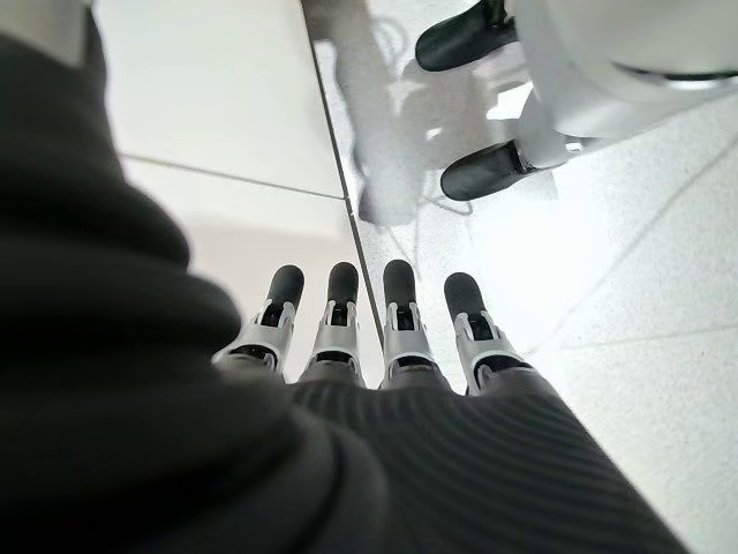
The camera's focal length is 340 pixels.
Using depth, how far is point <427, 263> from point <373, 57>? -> 34.2 cm
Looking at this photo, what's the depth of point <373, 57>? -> 54.5 cm
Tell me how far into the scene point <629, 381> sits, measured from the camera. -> 49.3 cm
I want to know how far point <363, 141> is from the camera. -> 56.6 cm
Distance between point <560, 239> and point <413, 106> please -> 29.8 cm
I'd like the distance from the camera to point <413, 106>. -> 53.4 cm
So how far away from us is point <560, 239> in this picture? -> 49.5 cm
